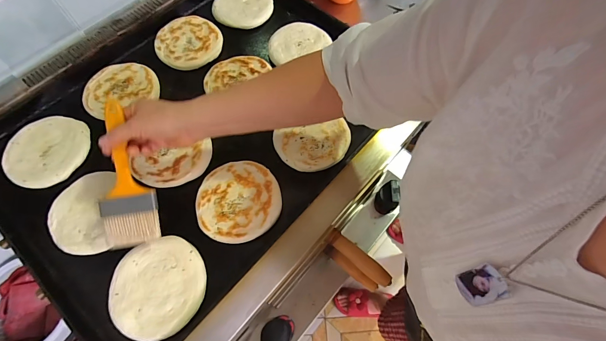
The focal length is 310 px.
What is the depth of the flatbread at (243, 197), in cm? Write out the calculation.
Edge pixels: (195, 202), (282, 202)
Physical size across the line of sight ≈ 13.3 cm
Size in the image = 282 − 195 = 87 px
Depth = focal length × physical size / size in the image = 310 × 13.3 / 87 = 47.4 cm
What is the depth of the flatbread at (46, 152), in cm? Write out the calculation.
Edge pixels: (3, 152), (88, 152)
Physical size across the line of sight ≈ 14.2 cm
Size in the image = 88 − 3 = 85 px
Depth = focal length × physical size / size in the image = 310 × 14.2 / 85 = 51.8 cm
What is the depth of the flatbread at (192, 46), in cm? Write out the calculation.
Edge pixels: (154, 41), (223, 41)
Physical size across the line of sight ≈ 13.7 cm
Size in the image = 223 − 154 = 69 px
Depth = focal length × physical size / size in the image = 310 × 13.7 / 69 = 61.6 cm
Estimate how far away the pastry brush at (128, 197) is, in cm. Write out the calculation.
Edge pixels: (111, 97), (132, 246)
Physical size across the line of sight ≈ 19.8 cm
Size in the image = √((132 − 111)² + (246 − 97)²) = 150 px
Depth = focal length × physical size / size in the image = 310 × 19.8 / 150 = 40.9 cm
